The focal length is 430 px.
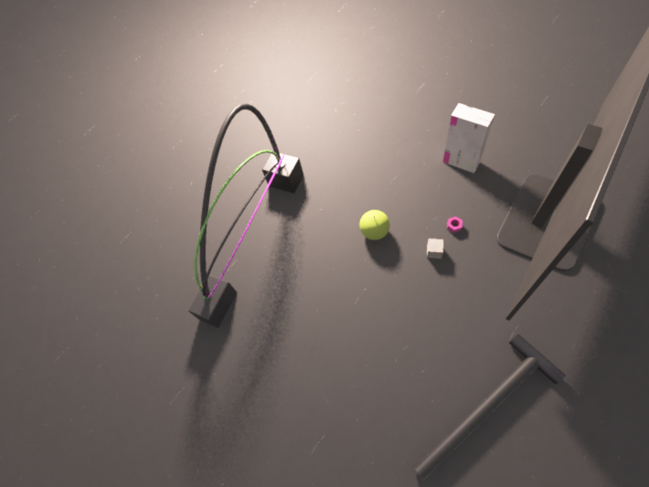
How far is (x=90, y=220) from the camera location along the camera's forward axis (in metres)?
1.191

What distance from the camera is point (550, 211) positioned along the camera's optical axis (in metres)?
0.939

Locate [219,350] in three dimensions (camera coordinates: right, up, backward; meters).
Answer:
(-0.242, -0.246, -0.965)

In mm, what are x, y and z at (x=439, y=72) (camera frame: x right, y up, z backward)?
(335, 502, -1277)

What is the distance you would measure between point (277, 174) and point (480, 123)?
0.489m

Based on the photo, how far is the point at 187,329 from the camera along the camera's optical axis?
999 millimetres

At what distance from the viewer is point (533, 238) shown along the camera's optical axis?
0.986 meters

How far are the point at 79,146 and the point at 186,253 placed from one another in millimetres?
588

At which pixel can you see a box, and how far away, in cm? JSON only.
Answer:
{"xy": [467, 137], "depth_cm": 101.1}

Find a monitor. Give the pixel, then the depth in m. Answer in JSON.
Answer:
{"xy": [594, 178], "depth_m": 0.593}

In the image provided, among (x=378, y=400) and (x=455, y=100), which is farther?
(x=455, y=100)

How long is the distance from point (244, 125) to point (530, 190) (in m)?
0.807

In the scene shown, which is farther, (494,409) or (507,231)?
(507,231)

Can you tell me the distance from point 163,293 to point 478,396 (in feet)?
2.500

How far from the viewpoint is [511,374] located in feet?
2.786

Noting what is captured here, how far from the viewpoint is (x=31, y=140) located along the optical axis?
1.380m

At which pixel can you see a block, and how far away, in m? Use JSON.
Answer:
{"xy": [435, 248], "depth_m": 0.980}

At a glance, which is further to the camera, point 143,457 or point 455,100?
point 455,100

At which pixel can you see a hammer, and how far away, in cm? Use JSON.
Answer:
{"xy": [491, 403], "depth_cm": 82.3}

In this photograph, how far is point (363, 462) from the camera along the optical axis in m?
0.823

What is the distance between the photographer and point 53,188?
1.267 meters
